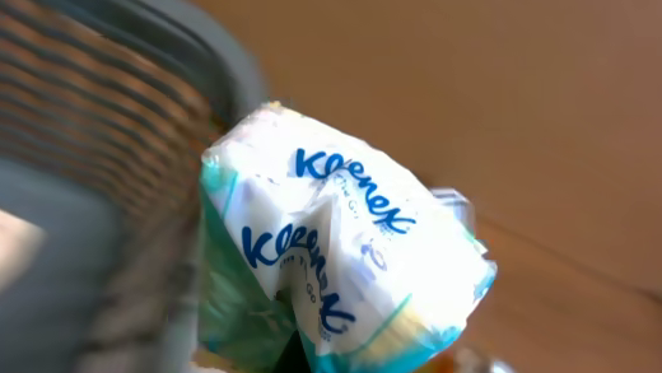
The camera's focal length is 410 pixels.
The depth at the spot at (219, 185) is 0.084 m.
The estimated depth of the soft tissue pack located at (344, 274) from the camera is 0.068 m.
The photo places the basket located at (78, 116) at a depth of 0.319 m.
